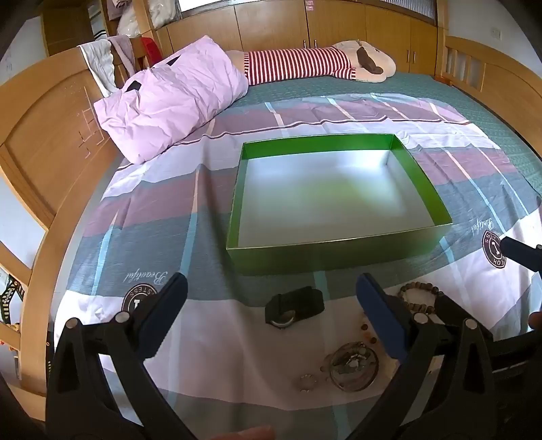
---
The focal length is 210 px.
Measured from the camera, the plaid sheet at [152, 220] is thirty-five centimetres away.
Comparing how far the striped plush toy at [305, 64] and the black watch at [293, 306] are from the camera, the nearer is the black watch.
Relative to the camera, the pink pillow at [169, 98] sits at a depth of forty-eight centimetres.
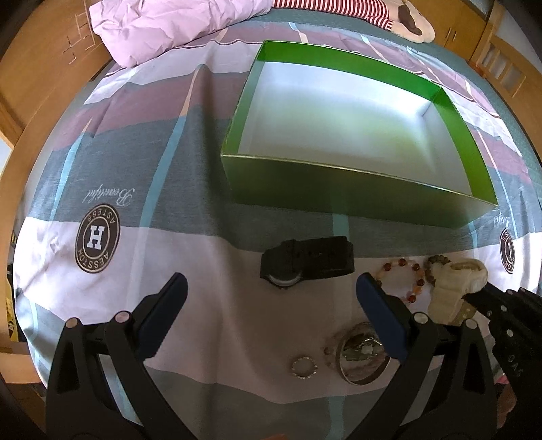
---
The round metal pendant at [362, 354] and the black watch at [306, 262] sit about eleven centimetres from each other.
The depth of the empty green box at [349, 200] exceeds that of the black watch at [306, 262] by four centimetres.
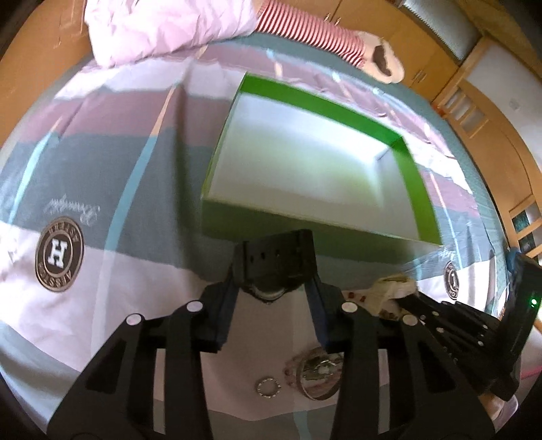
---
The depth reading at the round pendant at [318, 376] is fifteen centimetres.
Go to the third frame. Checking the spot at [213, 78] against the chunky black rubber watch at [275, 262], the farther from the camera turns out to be the spot at [213, 78].
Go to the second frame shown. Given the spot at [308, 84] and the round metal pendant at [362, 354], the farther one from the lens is the spot at [308, 84].
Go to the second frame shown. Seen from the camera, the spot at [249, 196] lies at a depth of seventeen centimetres.
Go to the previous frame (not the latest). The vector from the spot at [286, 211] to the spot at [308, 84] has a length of twenty centimetres.
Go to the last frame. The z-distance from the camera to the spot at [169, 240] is eighteen centimetres.
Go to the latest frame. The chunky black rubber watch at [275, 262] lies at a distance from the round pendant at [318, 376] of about sixteen centimetres.
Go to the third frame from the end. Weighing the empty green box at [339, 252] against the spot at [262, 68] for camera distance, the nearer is the empty green box at [339, 252].
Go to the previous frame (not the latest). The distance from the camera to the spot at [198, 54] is thirty-two centimetres.
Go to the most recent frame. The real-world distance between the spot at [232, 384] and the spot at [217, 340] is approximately twelve centimetres.
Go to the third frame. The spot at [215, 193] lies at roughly twenty-one centimetres from the camera.
